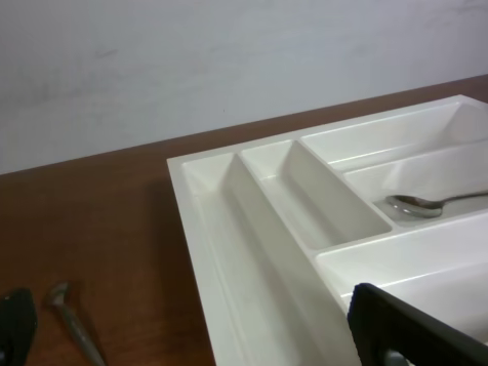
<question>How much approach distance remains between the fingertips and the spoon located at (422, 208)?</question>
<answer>23.6 centimetres</answer>
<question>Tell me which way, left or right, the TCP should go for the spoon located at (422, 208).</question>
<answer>right</answer>
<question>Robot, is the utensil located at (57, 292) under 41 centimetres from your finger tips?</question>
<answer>yes</answer>
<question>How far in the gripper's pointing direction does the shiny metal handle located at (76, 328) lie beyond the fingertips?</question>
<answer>13.4 centimetres</answer>
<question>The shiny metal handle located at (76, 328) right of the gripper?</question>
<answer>no</answer>
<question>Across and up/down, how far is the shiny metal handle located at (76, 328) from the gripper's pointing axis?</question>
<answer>left by 10.3 centimetres, down by 16.8 centimetres</answer>
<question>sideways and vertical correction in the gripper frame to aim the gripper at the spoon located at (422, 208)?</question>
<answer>right by 24.4 centimetres, down by 10.5 centimetres</answer>
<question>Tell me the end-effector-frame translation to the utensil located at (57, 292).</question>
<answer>left by 13.4 centimetres, down by 16.6 centimetres, forward by 17.5 centimetres</answer>
